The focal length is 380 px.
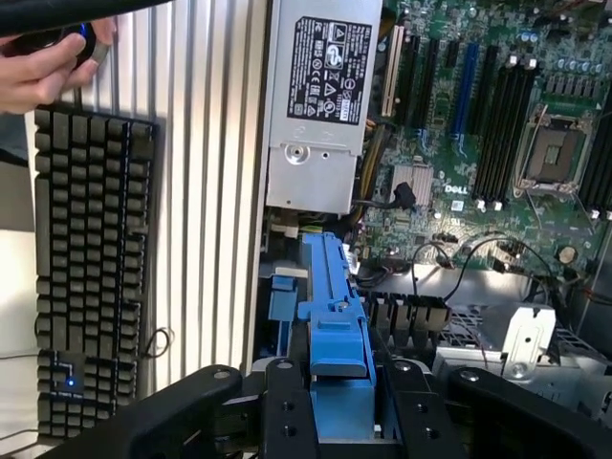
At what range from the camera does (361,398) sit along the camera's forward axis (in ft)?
0.363

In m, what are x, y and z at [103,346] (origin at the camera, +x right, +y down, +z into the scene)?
(-0.244, 0.137, 0.451)

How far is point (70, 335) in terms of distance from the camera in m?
0.449

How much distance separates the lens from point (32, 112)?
408 mm

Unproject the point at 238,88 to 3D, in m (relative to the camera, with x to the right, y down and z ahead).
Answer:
(-0.074, -0.161, 0.415)

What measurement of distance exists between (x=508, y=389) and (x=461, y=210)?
37.3 centimetres

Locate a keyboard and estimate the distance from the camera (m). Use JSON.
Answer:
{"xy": [91, 268], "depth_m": 0.427}

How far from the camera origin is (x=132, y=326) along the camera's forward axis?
44.5cm

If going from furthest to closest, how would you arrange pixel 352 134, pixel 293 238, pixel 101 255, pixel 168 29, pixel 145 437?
pixel 101 255 → pixel 168 29 → pixel 293 238 → pixel 352 134 → pixel 145 437

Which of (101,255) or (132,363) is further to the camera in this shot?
(132,363)

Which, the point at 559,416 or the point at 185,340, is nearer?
the point at 559,416

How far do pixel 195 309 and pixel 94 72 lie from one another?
0.294 m

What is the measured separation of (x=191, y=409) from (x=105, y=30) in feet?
1.383

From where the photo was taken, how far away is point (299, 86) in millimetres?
255

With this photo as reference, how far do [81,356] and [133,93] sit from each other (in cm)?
32.8

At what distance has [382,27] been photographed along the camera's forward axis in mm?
319

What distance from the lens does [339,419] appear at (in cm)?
11.2

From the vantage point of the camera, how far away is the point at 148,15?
1.286ft
